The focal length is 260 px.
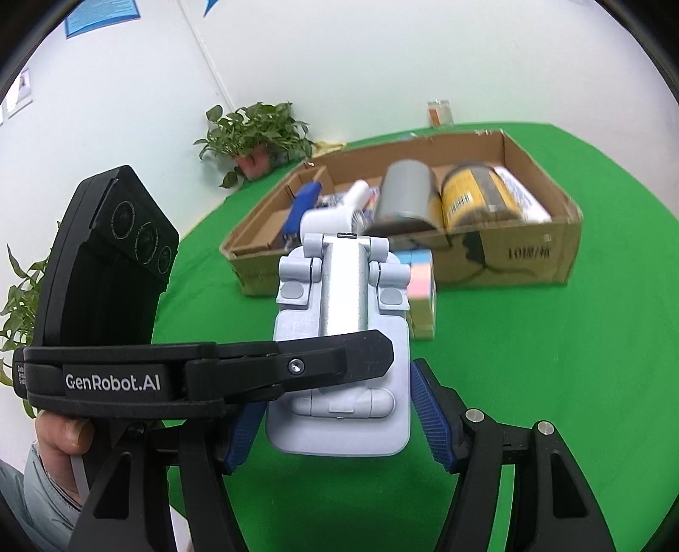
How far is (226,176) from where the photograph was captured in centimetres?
106.7

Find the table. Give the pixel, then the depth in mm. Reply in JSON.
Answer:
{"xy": [552, 382], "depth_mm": 161}

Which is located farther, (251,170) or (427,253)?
(251,170)

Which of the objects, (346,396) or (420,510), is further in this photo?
(420,510)

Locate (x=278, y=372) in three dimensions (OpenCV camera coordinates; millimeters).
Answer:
(-17, 21, 69)

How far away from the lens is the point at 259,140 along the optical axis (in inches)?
36.82

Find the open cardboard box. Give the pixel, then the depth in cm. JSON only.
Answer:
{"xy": [509, 255], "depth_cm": 22.4}

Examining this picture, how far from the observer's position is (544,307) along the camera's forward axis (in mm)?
213

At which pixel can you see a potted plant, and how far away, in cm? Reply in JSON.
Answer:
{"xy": [255, 132], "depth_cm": 87.9}

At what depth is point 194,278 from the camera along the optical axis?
54.6 centimetres

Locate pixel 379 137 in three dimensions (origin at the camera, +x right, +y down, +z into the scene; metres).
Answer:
(0.156, -0.656, 0.941)

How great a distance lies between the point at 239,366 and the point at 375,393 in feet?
0.182

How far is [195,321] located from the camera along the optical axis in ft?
1.358

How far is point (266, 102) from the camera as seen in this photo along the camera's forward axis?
931 mm

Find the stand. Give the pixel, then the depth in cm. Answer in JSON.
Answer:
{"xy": [344, 289], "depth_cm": 11.7}

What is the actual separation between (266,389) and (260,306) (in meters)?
0.322

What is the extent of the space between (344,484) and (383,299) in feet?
0.519

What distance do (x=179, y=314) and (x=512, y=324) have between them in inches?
21.38

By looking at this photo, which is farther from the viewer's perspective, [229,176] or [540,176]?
[229,176]

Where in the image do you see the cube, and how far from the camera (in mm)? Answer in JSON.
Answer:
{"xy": [422, 285], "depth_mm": 214}

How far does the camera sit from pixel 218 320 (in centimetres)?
38.9

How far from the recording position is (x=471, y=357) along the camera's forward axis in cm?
21.2
